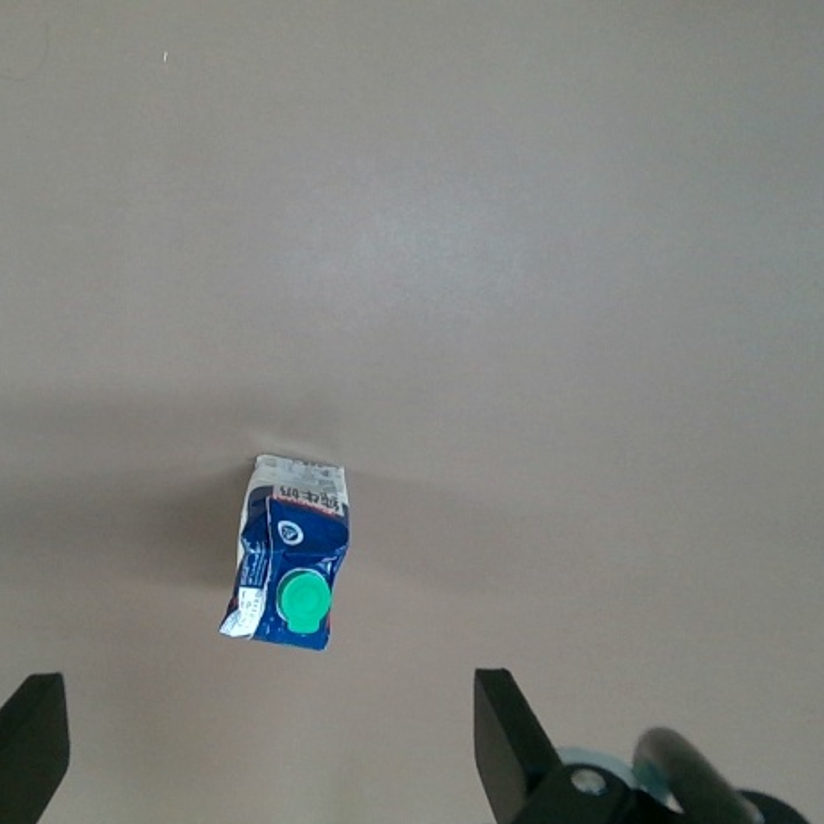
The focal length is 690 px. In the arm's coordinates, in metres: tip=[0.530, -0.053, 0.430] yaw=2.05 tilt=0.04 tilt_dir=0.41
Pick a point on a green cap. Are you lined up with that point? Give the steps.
Green cap: pixel (302, 596)
Going straight down, the gripper lands at: (299, 422)
Error right in the image ~ 0.002 m
Error up in the image ~ -0.076 m
Image right, in the arm's axes = (cos(yaw), sin(yaw)) = (cos(2.05), sin(2.05)) = (-0.461, 0.887)
Image up, in the arm's axes = (-sin(yaw), cos(yaw)) = (-0.887, -0.461)
Move = error right * image right + error up * image up = 0.002 * (-0.461, 0.887) + (-0.076) * (-0.887, -0.461) = (0.066, 0.037) m
New position = tip + move = (0.530, -0.053) + (0.066, 0.037) = (0.596, -0.016) m
Length of the move = sqrt(0.066**2 + 0.037**2) = 0.076 m
Lined up (within 0.02 m)? 0.076 >= 0.02, so no
